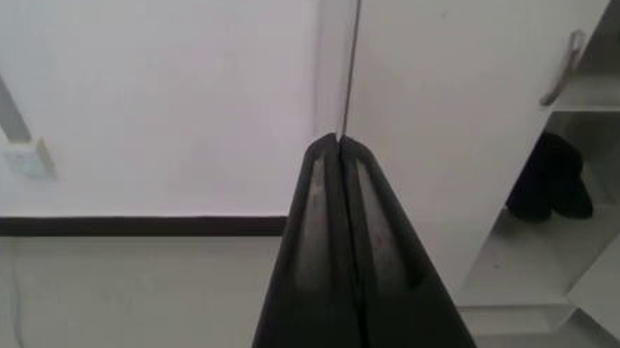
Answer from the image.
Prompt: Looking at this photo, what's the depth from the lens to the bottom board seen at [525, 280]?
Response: 90.8 centimeters, roughly.

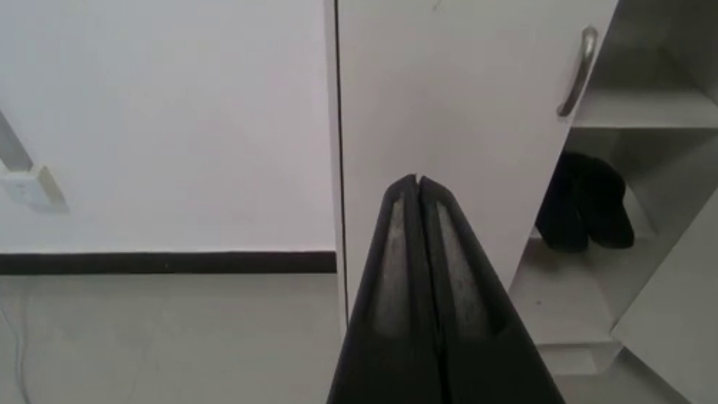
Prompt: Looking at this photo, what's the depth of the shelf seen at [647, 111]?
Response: 57.0 centimeters, roughly.

